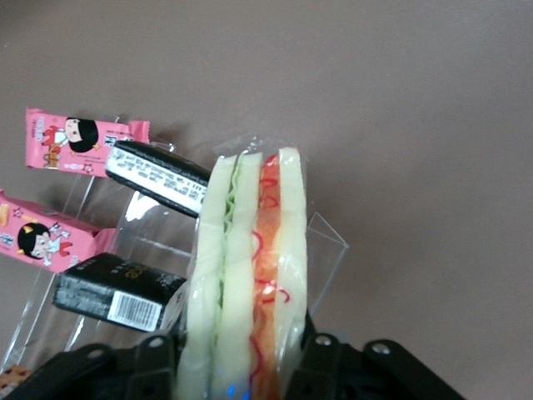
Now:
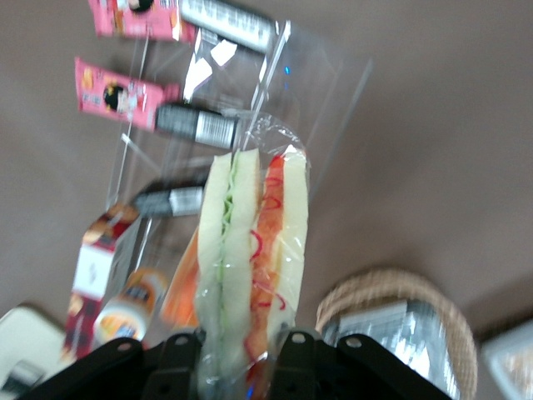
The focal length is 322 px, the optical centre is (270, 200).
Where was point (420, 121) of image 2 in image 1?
[405, 283]
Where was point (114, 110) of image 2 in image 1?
[28, 254]
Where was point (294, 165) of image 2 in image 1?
moved
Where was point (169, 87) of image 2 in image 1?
[104, 230]
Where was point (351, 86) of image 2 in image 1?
[324, 239]
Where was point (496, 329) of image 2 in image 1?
out of view
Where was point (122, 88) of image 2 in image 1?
[42, 230]
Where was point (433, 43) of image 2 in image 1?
[414, 201]
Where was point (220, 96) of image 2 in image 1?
[170, 239]
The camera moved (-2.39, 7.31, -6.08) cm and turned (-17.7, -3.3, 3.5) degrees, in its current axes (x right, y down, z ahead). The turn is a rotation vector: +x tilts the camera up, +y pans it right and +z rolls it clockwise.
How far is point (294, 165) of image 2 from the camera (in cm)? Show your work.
In image 1: it moved, so can't triangulate
Estimated depth ≈ 17.1 cm
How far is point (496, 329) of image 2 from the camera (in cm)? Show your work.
In image 1: out of view, so can't triangulate
Estimated depth ≈ 51.3 cm
